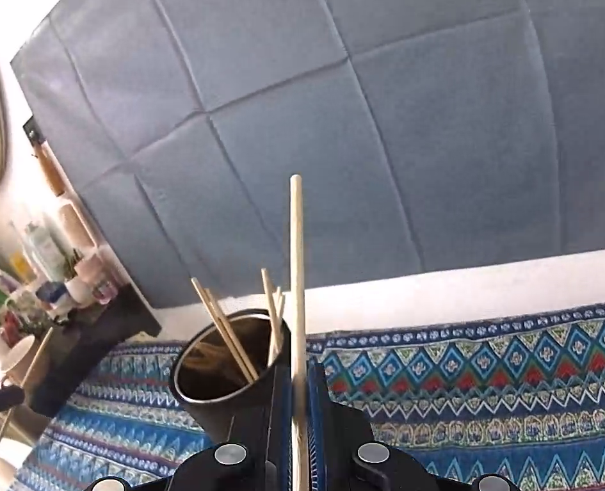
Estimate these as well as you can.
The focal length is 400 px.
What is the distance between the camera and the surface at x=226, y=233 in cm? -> That's 62 cm.
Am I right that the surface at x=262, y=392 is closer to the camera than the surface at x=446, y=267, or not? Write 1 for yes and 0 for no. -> 1
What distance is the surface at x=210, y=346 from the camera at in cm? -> Roughly 34 cm.
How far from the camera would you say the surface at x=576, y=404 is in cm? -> It's roughly 29 cm from the lens.
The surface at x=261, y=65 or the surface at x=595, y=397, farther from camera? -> The surface at x=261, y=65 is deeper.
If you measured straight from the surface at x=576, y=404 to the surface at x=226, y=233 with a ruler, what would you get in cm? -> Roughly 54 cm.
